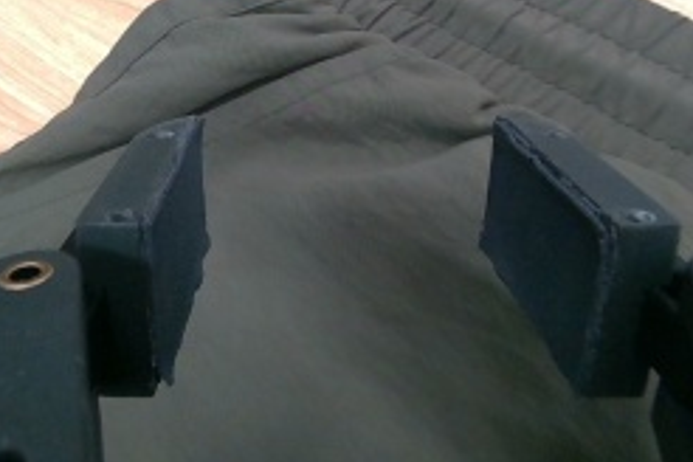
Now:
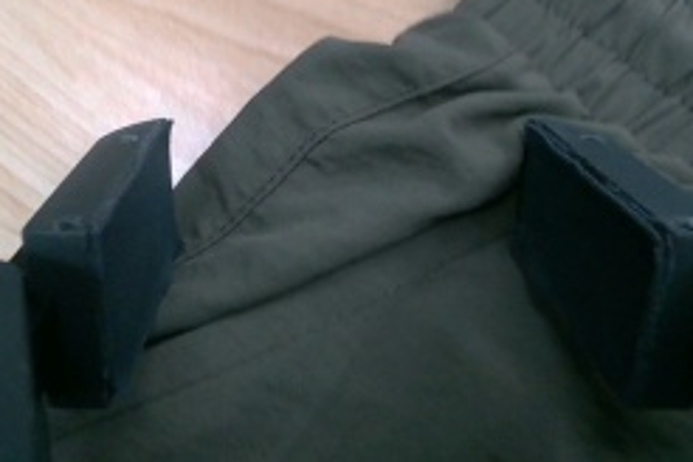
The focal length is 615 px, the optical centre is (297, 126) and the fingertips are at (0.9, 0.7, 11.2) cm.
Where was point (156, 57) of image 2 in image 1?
[110, 29]
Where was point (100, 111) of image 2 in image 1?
[74, 62]
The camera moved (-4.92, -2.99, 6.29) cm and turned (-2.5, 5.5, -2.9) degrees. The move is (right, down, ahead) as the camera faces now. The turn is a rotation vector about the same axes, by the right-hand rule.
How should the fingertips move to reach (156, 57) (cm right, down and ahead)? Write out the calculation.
Same point in image 1: (110, 29)
Lens distortion: small
Corrected for the turn = (110, 29) rotated by (2.5, -5.5, 2.9) degrees = (48, -14)
Shift in x = 48 - 156 = -108 px
Pixels from centre = 48 - 297 = -249 px
Depth = (focal length · move right - pixels from centre · move ahead) / shift = (615 · (-4.92) - (-249) · 6.29) / (-108) = (-3025.8 - (-1566.21)) / (-108) = -1459.59 / (-108) = 13.5 cm
Right of the camera = (x - centre x) · depth / focal length = (156 - 297) · 13.5 / 615 = -3.1 cm
Down from the camera = (y - centre y) · depth / focal length = (57 - 126) · 13.5 / 615 = -1.5 cm
From the fingertips = (right, down, depth) - fingertips = (-3.1, -1.5, 13.5) - (0.9, 0.7, 11.2) = (-4.0, -2.2, 2.3) cm
Would closing now pinch that exact spot? no
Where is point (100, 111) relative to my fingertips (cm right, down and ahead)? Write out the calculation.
Same point in image 1: (74, 62)
Lens distortion: small
Corrected for the turn = (74, 62) rotated by (2.5, -5.5, 2.9) degrees = (7, 18)
Shift in x = 7 - 100 = -93 px
Pixels from centre = 7 - 297 = -290 px
Depth = (focal length · move right - pixels from centre · move ahead) / shift = (615 · (-4.92) - (-290) · 6.29) / (-93) = (-3025.8 - (-1824.1)) / (-93) = -1201.7 / (-93) = 12.9 cm
Right of the camera = (x - centre x) · depth / focal length = (100 - 297) · 12.9 / 615 = -4.1 cm
Down from the camera = (y - centre y) · depth / focal length = (111 - 126) · 12.9 / 615 = -0.3 cm
From the fingertips = (right, down, depth) - fingertips = (-4.1, -0.3, 12.9) - (0.9, 0.7, 11.2) = (-5.0, -1.0, 1.7) cm
Would closing now pinch that exact spot? no
